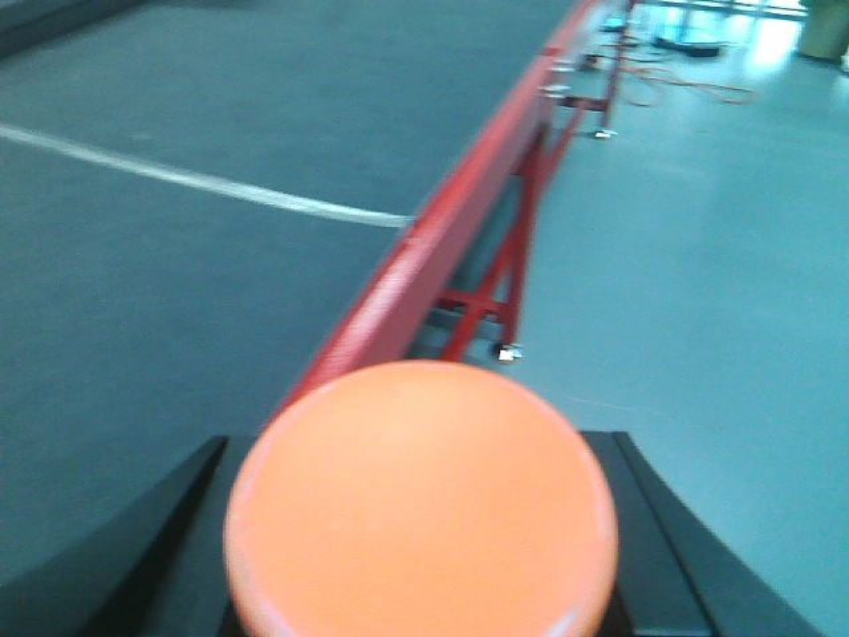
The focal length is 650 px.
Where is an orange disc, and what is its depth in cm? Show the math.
Pixel: (419, 500)
Edges: (231, 498), (610, 498)
Apparent size = 610 - 231 = 379 px
True size: about 5.0 cm
Distance = focal length * true size / apparent size = 650 * 5.0 / 379 = 8.6 cm
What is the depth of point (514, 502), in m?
0.084
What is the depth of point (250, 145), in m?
0.843
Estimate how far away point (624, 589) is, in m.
0.081
